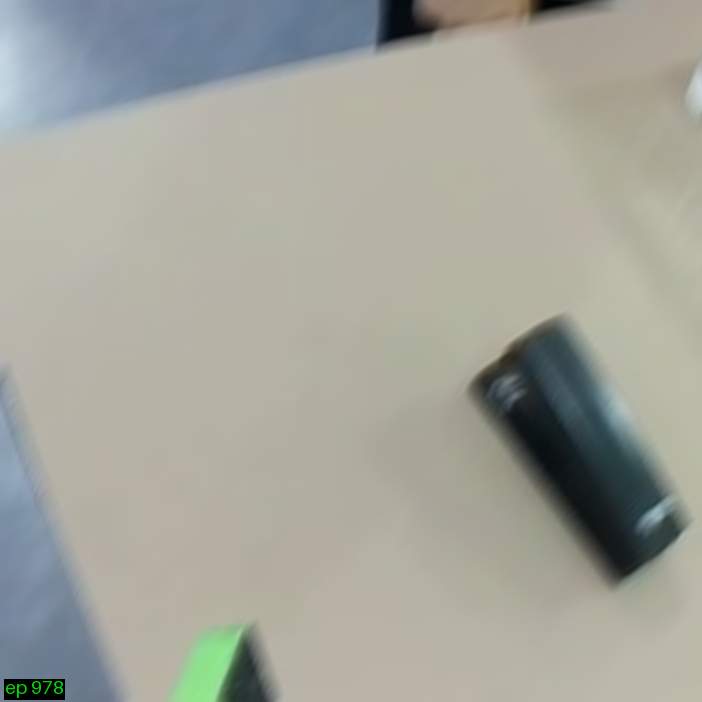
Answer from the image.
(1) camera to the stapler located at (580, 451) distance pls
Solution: 466 mm
